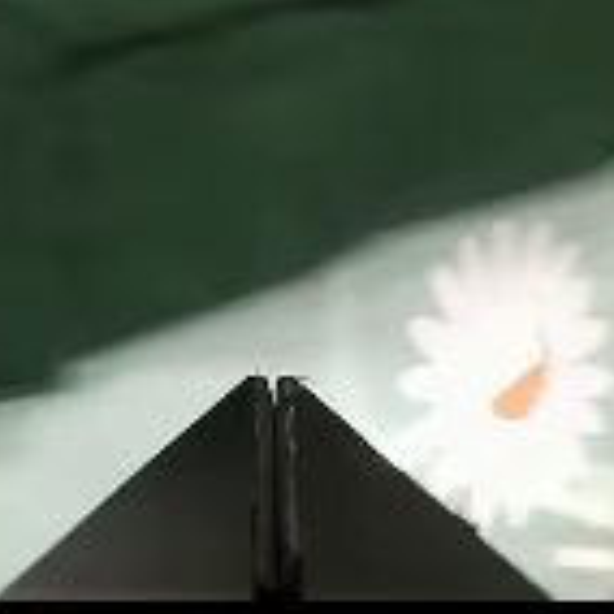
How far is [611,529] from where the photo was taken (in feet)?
1.472

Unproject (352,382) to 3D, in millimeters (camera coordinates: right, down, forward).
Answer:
(15, 25, 351)

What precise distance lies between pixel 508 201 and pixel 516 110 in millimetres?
35

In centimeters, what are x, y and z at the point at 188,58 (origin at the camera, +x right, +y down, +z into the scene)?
(-3.5, -7.4, 30.4)

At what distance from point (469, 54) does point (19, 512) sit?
0.223m

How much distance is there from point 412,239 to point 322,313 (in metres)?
0.048

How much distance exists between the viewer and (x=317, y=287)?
1.116 ft

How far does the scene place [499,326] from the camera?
39.7cm

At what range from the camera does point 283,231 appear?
33.0 cm

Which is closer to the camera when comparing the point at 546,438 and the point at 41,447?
the point at 41,447

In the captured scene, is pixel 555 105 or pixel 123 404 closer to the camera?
pixel 123 404

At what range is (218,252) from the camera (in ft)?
1.034

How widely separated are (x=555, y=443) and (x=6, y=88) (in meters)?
0.260

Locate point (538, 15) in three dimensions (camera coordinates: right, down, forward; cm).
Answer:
(9.0, -11.3, 40.0)

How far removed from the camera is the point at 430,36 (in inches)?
14.36

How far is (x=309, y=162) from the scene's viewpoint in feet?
1.098

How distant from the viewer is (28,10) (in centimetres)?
27.2

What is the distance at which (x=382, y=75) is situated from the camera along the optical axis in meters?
0.352

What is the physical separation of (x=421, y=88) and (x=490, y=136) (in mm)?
39

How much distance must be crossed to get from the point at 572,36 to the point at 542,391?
0.467 feet
